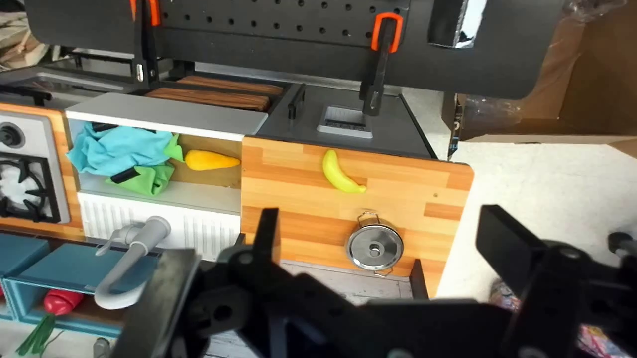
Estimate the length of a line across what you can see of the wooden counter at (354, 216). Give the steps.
Real size ≈ 39.5 cm
Edge pixels: (240, 199), (455, 232)
Size in pixels = √((455 - 240)² + (232 - 199)²) = 218 px
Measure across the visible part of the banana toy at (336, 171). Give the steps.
Real size ≈ 8.3 cm
Edge pixels: (323, 156), (355, 193)
Size in pixels = √((355 - 323)² + (193 - 156)²) = 49 px
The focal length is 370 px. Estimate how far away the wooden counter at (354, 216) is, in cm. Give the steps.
Depth = focal length · real size / size in pixels = 370 · 39.5 / 218 = 67.0 cm
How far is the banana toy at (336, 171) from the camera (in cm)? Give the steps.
Depth = focal length · real size / size in pixels = 370 · 8.3 / 49 = 62.7 cm
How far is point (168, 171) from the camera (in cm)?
75.3
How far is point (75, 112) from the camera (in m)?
0.68
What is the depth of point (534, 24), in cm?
38.0
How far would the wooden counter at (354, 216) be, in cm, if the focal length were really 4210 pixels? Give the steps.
Depth = focal length · real size / size in pixels = 4210 · 39.5 / 218 = 762.8 cm
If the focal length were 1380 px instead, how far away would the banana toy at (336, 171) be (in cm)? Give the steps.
Depth = focal length · real size / size in pixels = 1380 · 8.3 / 49 = 233.8 cm
